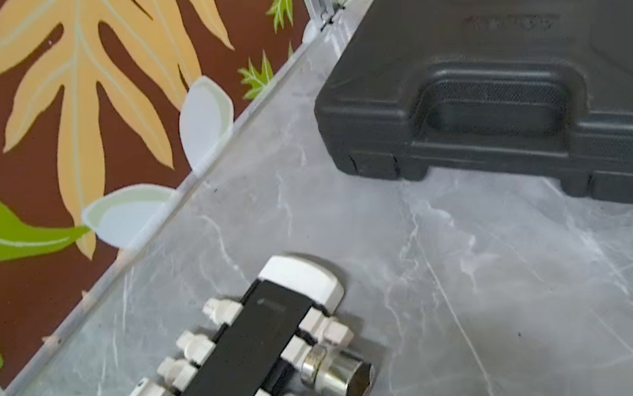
1. How much farther than the spot at (587, 36) is the spot at (399, 2) from the camera? Round it.
9 cm
2. Tell me how far into the scene the spot at (576, 358) sits, measured from the camera. Round it.
21 cm
3. How far back from the lens is the spot at (377, 118)? Round it.
28 cm
4. depth from camera for the spot at (246, 206)
Round it.
36 cm
5. Need depth of the spot at (452, 124) from the camera. Round it.
29 cm
6. From where this photo was taken, how far away is the spot at (428, 67)? Round it.
29 cm
7. Using depth, how far is the spot at (576, 358) from the spot at (246, 206)? Round it.
24 cm
8. Compute the norm of the vector from the spot at (399, 2) to the spot at (587, 36). Round it.
15 cm
